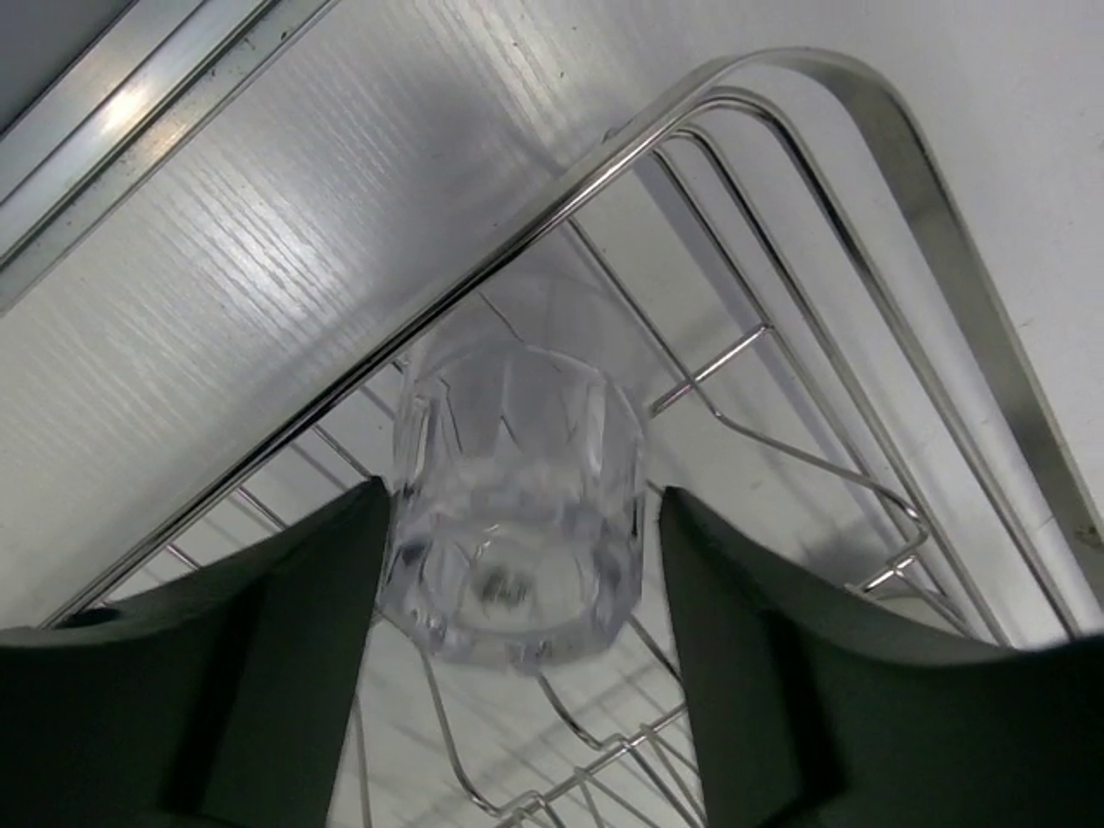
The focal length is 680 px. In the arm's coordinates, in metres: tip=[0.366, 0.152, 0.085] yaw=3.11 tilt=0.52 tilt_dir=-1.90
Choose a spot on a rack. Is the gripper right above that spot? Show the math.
Rack: pixel (673, 145)
Where the gripper would land: (522, 498)
Error right in the image ≈ 0.052 m
Error up in the image ≈ 0.073 m
Image right, in the arm's axes = (cos(yaw), sin(yaw)) = (cos(3.11), sin(3.11)) = (-1.000, 0.032)
Image up, in the arm's axes = (-sin(yaw), cos(yaw)) = (-0.032, -1.000)
Move = error right · image right + error up · image up = 0.052 · (-1.000, 0.032) + 0.073 · (-0.032, -1.000) = (-0.054, -0.071) m
Target = tip + move = (0.366, 0.152) + (-0.054, -0.071) = (0.312, 0.081) m
Length of the move = √((-0.054)² + (-0.071)²) = 0.089 m
Lined up (within 0.02 m)? 0.089 ≥ 0.02, so no
